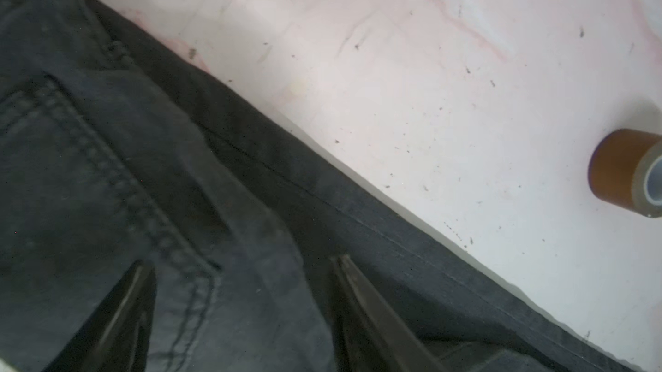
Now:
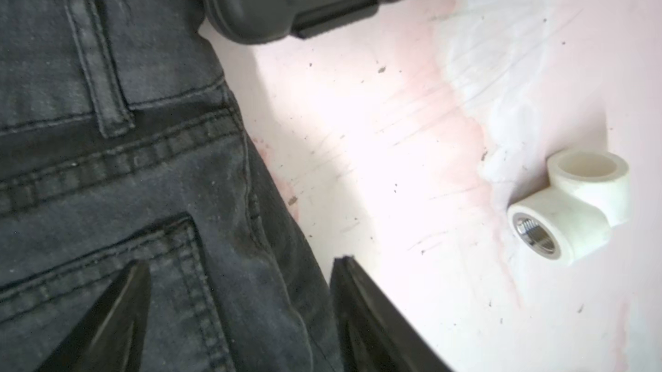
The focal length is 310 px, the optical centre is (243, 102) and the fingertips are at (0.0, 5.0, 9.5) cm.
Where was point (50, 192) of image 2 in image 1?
out of view
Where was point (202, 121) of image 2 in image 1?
out of view
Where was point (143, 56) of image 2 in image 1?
out of view
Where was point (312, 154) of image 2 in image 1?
[184, 0]
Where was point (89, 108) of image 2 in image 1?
out of view
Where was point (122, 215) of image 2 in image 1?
out of view
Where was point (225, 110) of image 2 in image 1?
out of view
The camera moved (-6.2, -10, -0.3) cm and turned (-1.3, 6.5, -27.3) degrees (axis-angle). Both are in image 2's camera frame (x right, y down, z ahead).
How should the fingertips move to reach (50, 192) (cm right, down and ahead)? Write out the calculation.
Match in image 1: out of view, so can't triangulate
Estimated depth ≈ 11.8 cm
Right of the camera ≈ -7.3 cm
Down from the camera ≈ 3.2 cm
Offset = (right, down, depth) - fingertips = (-7.3, 3.2, 11.8) - (0.0, 5.0, 9.5) = (-7.3, -1.8, 2.3) cm
Is that point where the fingertips would close? no
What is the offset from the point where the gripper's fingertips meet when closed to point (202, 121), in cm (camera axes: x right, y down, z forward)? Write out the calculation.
Match in image 1: out of view, so can't triangulate
Estimated depth ≈ 13.2 cm
Right of the camera = (x - centre x) * depth / focal length = (202 - 243) * 13.2 / 310 = -1.7 cm
Down from the camera = (y - centre y) * depth / focal length = (121 - 102) * 13.2 / 310 = 0.8 cm
Offset = (right, down, depth) - fingertips = (-1.7, 0.8, 13.2) - (0.0, 5.0, 9.5) = (-1.7, -4.2, 3.7) cm
Is that point where the fingertips would close? no
